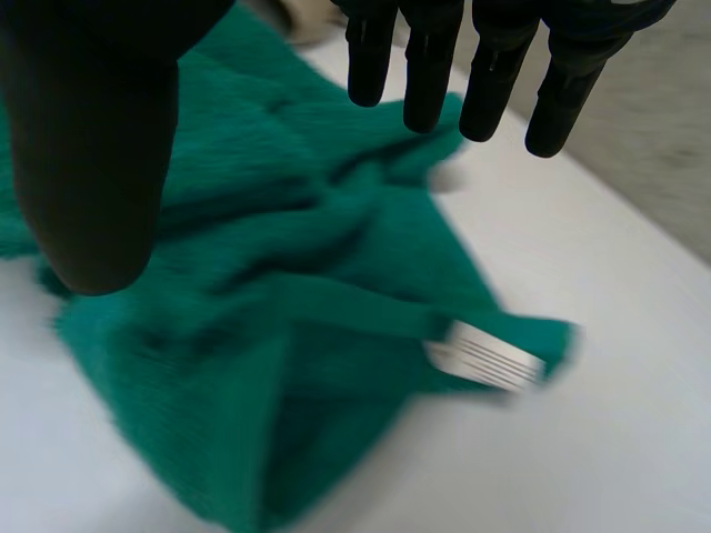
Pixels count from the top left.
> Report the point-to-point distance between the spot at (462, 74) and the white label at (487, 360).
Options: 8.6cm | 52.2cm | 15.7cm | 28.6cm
52.2cm
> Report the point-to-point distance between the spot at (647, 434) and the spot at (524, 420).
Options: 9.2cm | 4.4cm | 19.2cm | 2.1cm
9.2cm
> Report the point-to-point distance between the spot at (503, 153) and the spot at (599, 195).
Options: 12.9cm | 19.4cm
12.9cm
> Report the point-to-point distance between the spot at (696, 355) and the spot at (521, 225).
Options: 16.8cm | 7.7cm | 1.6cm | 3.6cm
16.8cm
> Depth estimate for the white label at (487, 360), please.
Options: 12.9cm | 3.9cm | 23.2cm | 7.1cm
23.2cm
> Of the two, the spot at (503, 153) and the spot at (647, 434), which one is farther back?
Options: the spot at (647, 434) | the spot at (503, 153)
the spot at (503, 153)
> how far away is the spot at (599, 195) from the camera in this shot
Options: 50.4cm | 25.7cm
50.4cm
